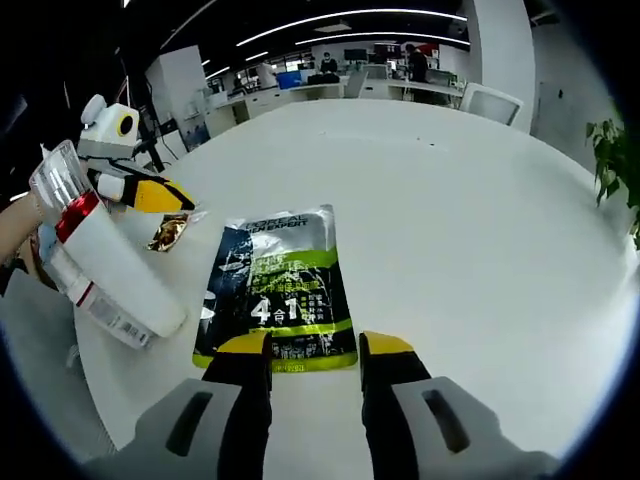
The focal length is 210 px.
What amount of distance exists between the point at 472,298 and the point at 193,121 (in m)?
4.543

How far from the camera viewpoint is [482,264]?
0.141 m

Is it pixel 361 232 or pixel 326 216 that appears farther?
pixel 326 216

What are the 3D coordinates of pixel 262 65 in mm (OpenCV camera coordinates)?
(-1072, -3463, 3015)

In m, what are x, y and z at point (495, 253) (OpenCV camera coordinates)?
(0.166, 0.012, 0.145)

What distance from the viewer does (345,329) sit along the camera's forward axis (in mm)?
128

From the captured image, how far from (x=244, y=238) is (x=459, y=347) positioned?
0.209 m

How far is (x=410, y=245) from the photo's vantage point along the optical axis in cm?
17.0

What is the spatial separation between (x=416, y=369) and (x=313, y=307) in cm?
8.7

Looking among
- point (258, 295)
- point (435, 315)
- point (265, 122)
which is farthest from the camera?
point (265, 122)

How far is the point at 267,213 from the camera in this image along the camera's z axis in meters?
0.235

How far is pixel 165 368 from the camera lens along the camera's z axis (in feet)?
0.375

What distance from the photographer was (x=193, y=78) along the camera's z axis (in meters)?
2.747

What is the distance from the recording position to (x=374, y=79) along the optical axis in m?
2.058

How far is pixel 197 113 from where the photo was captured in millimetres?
2905

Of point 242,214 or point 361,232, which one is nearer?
point 361,232

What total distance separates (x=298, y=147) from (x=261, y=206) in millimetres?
194
